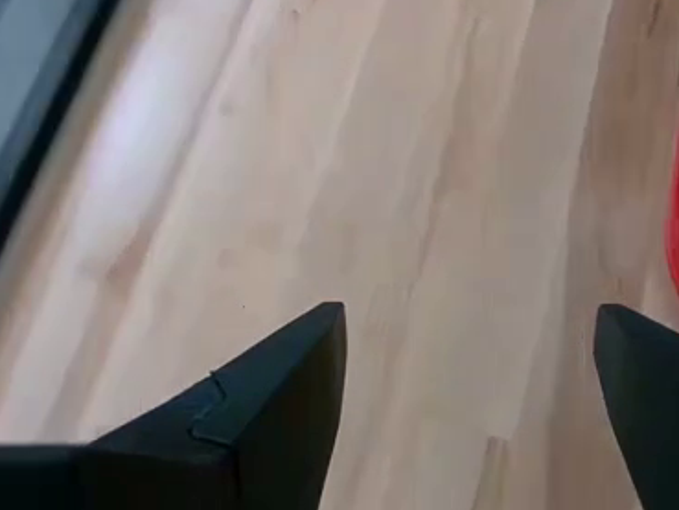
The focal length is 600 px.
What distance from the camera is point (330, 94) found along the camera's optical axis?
352 millimetres

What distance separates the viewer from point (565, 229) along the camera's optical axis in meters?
0.289

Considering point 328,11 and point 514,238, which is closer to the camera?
point 514,238

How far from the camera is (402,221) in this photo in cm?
31.7

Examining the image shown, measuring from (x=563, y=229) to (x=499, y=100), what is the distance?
0.270ft

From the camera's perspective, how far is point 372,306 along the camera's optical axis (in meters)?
0.310

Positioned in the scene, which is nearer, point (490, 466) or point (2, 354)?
point (490, 466)

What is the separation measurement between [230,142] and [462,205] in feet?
0.478

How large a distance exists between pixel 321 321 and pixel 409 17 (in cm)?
29.9

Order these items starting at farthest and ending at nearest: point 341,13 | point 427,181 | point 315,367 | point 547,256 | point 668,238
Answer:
point 341,13
point 427,181
point 547,256
point 668,238
point 315,367

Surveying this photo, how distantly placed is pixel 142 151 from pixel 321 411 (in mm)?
325

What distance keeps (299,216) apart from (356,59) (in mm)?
101

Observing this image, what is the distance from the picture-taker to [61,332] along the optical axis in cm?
36.3

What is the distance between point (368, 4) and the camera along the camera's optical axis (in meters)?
0.362

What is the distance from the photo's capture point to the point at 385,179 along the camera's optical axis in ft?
1.072

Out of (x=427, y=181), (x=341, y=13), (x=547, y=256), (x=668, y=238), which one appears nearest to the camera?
(x=668, y=238)

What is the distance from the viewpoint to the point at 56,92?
1.321 feet

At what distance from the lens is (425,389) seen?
11.40 inches

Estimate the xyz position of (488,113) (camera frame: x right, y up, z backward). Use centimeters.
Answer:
(8.2, 7.8, -31.8)

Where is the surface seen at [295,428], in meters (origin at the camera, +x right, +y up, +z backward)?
(-0.005, -0.022, -0.078)

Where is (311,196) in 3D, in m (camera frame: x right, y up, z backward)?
(-0.014, 0.033, -0.338)

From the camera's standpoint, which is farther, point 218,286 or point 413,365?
point 218,286

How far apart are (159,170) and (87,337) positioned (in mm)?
104
